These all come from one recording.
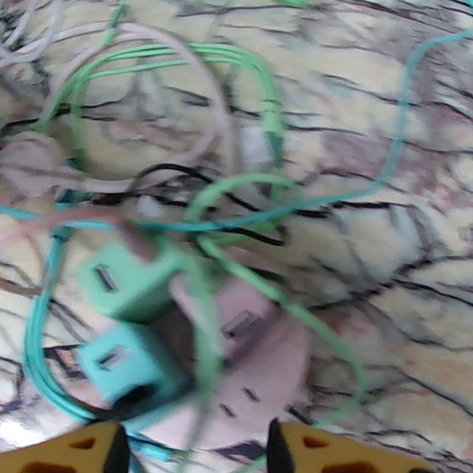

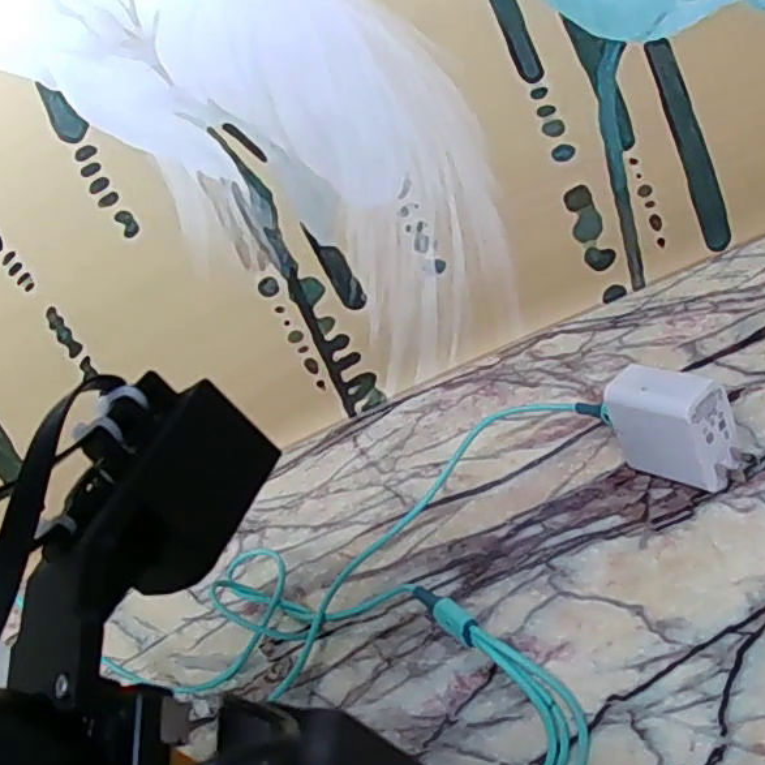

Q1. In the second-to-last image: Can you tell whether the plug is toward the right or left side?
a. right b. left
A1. b

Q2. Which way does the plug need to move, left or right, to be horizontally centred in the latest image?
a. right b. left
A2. b

